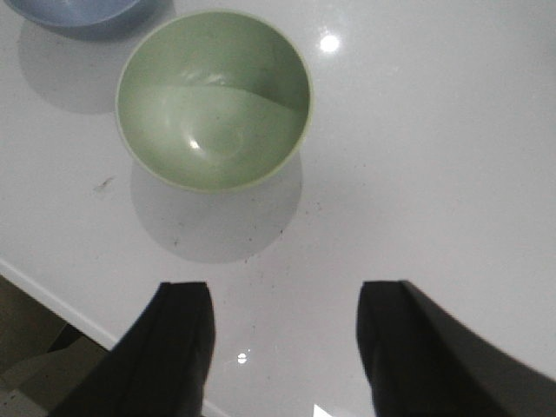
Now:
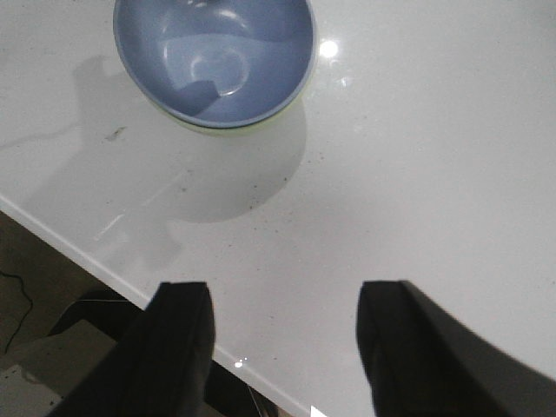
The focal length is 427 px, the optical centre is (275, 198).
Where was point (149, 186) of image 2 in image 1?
[139, 243]
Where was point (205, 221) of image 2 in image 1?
[197, 280]
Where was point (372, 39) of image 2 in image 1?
[372, 82]
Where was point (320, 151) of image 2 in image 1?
[317, 205]
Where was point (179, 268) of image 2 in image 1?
hidden
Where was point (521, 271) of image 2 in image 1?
[529, 335]
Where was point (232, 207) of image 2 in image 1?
[225, 265]
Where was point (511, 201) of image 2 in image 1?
[519, 260]
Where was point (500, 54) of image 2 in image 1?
[509, 98]
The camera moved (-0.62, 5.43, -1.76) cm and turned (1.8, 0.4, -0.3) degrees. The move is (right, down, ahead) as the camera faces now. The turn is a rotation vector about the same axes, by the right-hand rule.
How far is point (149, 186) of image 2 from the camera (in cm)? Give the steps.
Match in image 1: (139, 243)
Lens distortion: small
Without the rotation = (139, 243) rotated by (-1.8, -0.4, 0.3) degrees = (135, 256)
Parallax in y = 256 − 186 = 70 px
Pixels from centre = 256 − 198 = 58 px
Depth = (focal length × move down − pixels from centre × move ahead) ÷ parallax = (427 × 5.43 − 58 × (-1.76)) ÷ 70 = (2318.61 − (-102.08)) ÷ 70 = 2420.69 ÷ 70 = 34.6 cm
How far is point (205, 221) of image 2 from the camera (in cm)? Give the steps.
Match in image 1: (197, 280)
Lens distortion: small
Without the rotation = (197, 280) rotated by (-1.8, -0.4, 0.3) degrees = (193, 294)
Parallax in y = 294 − 221 = 73 px
Pixels from centre = 294 − 198 = 96 px
Depth = (focal length × move down − pixels from centre × move ahead) ÷ parallax = (427 × 5.43 − 96 × (-1.76)) ÷ 73 = (2318.61 − (-168.96)) ÷ 73 = 2487.57 ÷ 73 = 34.1 cm
